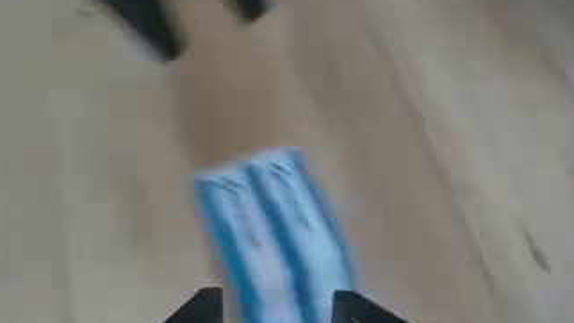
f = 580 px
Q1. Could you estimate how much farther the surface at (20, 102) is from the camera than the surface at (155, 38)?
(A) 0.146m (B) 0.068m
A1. B

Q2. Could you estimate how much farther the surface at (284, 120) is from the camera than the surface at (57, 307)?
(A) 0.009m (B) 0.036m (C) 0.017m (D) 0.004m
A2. B

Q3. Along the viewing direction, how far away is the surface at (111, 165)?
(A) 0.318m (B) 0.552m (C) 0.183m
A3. C

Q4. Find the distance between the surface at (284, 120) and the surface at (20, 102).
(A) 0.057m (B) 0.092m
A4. B

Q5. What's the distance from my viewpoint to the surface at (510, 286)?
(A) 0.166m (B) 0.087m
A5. A

